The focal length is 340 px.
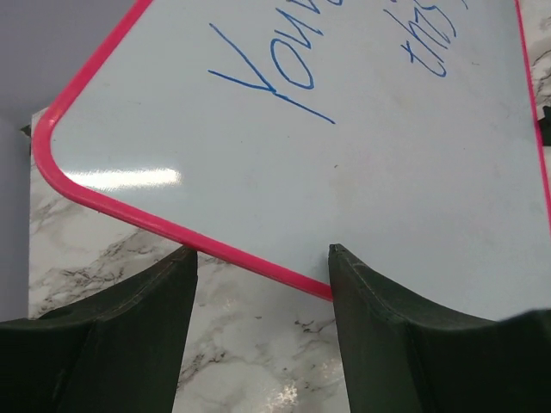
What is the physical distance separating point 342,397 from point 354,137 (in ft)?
0.59

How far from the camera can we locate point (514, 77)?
0.30 metres

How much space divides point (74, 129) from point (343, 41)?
15.7 centimetres

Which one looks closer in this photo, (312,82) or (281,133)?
(281,133)

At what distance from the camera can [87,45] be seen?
1.650 feet

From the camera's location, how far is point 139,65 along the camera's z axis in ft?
0.44

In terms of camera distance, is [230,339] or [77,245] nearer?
[230,339]

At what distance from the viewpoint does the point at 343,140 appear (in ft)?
0.57

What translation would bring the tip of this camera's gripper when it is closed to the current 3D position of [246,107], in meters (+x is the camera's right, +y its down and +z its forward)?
(-0.008, -0.065, 0.003)

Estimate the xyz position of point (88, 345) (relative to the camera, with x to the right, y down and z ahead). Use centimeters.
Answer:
(-3.6, 2.6, 6.4)

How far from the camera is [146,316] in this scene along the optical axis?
0.299 feet

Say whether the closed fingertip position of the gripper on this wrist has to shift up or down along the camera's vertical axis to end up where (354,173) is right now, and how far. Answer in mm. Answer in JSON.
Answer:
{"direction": "up", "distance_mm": 37}

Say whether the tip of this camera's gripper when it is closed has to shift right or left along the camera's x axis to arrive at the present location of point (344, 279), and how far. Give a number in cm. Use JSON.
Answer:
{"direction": "right", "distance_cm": 3.0}

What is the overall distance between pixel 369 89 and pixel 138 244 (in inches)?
10.76

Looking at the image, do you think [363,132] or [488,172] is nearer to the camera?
[363,132]

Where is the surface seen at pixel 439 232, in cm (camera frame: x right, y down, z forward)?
(9.0, 1.2, 18.6)

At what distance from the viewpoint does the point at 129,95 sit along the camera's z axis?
12.8 cm

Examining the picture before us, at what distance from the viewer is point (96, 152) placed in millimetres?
116

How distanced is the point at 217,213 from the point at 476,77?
0.832 ft

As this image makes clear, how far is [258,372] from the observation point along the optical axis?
0.26 meters

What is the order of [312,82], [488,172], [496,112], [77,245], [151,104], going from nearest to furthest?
[151,104] → [312,82] → [488,172] → [496,112] → [77,245]

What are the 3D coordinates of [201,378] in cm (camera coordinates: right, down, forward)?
(-6.2, 13.4, 26.8)

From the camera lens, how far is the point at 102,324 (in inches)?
2.70

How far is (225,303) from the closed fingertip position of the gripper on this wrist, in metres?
0.16

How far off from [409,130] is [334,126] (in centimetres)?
5.8

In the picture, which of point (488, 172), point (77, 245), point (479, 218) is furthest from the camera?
point (77, 245)

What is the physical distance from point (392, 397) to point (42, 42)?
2.008 ft
